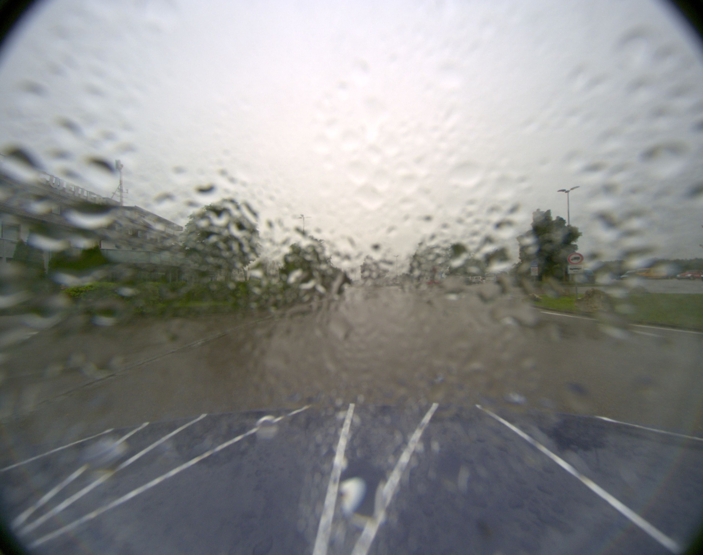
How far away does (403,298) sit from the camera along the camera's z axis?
1922 cm

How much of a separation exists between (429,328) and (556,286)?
2285cm

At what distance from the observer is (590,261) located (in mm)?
30145

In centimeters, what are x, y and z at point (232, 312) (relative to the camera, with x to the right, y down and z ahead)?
(-573, 151, 1177)

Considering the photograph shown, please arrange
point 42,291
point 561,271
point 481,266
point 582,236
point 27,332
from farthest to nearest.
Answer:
point 481,266
point 561,271
point 582,236
point 42,291
point 27,332

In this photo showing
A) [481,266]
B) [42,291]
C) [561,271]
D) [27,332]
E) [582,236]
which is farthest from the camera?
[481,266]

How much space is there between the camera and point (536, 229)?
2548 cm

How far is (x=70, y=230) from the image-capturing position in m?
21.9

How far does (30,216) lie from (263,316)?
2143cm

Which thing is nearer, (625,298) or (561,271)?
(625,298)

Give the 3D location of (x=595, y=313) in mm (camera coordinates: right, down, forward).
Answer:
(8500, 1174, 8664)

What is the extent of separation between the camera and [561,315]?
30.8 feet

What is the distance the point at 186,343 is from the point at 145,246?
33.6m

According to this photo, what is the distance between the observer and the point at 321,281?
22.7 metres

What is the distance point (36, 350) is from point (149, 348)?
253 cm

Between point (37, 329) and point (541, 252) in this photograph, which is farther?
point (541, 252)

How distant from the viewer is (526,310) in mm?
11028

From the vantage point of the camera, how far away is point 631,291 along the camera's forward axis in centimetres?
1330

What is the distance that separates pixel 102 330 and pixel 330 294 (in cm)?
1845

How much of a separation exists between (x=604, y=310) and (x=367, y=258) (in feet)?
191

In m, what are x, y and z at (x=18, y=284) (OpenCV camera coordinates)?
(-15.63, 0.22, 11.52)

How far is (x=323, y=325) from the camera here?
9.07 metres

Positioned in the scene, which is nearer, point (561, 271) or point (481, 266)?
point (561, 271)
